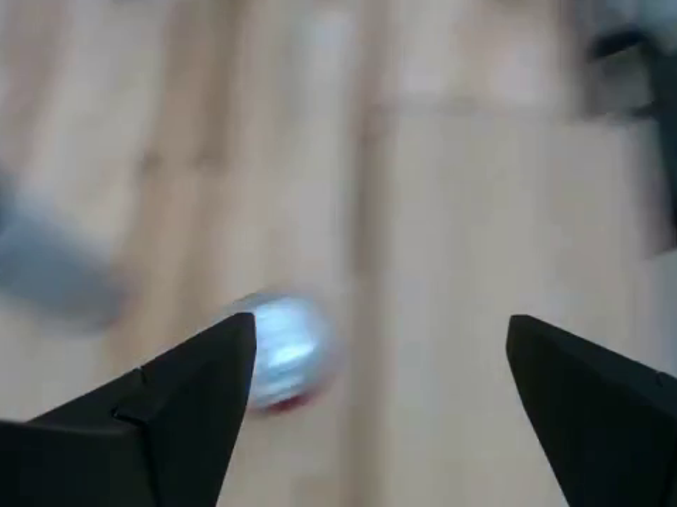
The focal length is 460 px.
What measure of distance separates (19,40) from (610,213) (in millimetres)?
527

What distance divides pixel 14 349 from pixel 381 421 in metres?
0.272

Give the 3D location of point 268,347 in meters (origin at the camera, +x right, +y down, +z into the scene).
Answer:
(-0.033, 0.044, 0.215)

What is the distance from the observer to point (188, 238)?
1.204 ft

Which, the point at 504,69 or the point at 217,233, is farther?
the point at 504,69

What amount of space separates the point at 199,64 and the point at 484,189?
0.278 meters

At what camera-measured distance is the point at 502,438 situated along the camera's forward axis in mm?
283

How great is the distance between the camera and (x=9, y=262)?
214 millimetres

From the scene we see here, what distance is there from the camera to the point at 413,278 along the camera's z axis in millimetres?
314

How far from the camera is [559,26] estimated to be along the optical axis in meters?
0.452

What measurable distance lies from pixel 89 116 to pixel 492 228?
349 millimetres

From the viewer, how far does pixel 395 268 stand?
0.316 metres

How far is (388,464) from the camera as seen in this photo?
27.7 cm

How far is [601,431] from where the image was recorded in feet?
0.240

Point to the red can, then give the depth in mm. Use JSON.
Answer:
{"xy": [279, 351], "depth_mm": 214}

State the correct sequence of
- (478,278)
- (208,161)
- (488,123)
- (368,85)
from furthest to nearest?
(368,85), (208,161), (488,123), (478,278)

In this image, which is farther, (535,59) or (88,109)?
(535,59)

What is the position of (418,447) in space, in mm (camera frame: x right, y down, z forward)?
(49, 119, 280)
